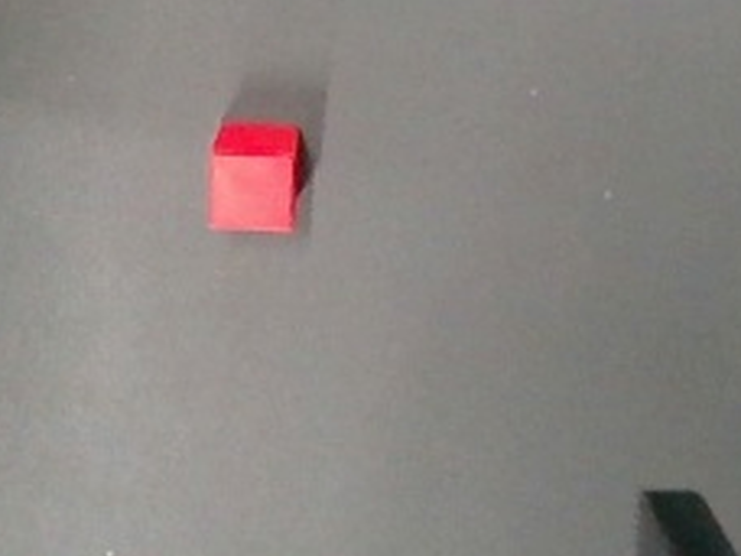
In camera coordinates, the red cube has a depth of 57.8 cm.
To fit around the red cube, the fingers should spread 3.9 cm.
